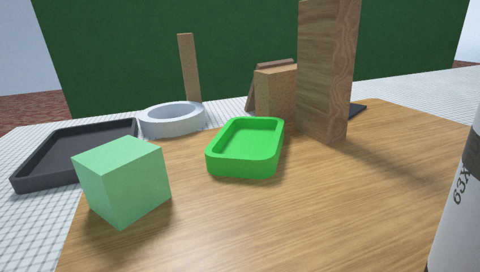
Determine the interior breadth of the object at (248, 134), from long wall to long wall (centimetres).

6

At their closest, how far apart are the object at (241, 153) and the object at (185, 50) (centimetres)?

12

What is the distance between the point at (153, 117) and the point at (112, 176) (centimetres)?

25

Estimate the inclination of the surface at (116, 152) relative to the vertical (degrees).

90

